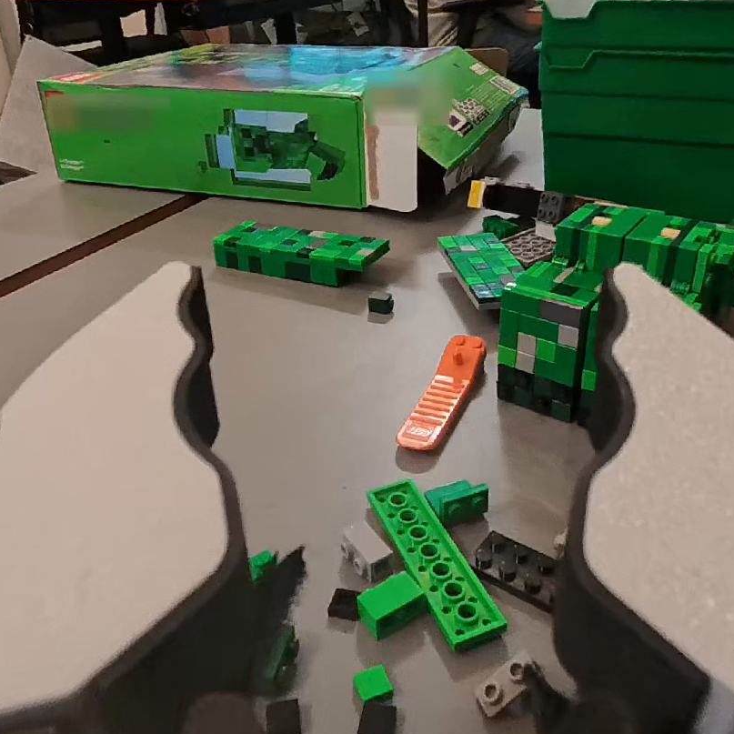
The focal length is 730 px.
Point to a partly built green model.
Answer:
[596,276]

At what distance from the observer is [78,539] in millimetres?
77

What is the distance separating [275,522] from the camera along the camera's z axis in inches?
9.56

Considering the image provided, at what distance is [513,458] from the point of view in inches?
10.29

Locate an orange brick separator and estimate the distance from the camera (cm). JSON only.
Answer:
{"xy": [438, 387], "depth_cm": 29.2}

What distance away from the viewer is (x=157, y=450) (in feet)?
0.287

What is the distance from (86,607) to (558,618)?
0.156 ft

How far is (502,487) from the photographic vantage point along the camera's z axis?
0.818ft

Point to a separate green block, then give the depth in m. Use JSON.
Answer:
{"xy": [298, 246], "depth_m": 0.398}

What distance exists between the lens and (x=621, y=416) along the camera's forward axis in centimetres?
9.3

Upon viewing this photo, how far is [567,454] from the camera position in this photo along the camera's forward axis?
0.861 feet

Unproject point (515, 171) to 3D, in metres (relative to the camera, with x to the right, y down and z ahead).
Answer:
(0.117, -0.153, 0.552)

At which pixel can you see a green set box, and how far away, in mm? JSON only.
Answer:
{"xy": [252, 142], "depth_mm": 491}

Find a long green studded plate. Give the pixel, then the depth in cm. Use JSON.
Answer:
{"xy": [438, 562], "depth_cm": 21.6}

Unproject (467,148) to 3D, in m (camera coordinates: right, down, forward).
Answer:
(0.070, -0.148, 0.480)

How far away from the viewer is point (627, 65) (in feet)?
1.322

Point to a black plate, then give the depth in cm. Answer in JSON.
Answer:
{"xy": [520, 568], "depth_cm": 21.6}
